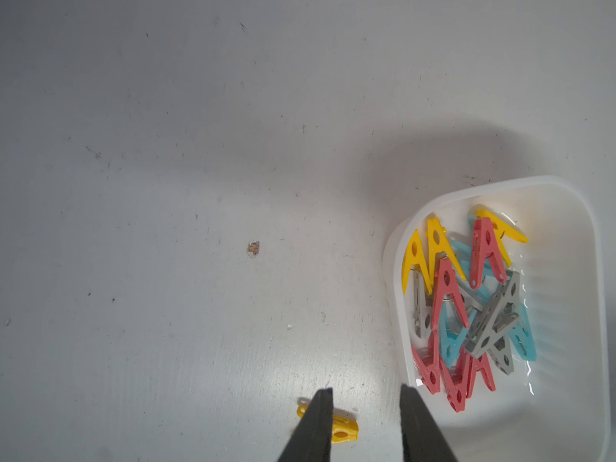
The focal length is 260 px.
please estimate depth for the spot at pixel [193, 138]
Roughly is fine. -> 21 centimeters
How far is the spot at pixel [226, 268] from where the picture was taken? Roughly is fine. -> 21 centimeters
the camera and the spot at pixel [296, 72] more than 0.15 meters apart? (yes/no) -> Yes
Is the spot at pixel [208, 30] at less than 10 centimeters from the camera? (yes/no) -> No
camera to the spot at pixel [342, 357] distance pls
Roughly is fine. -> 22 centimeters
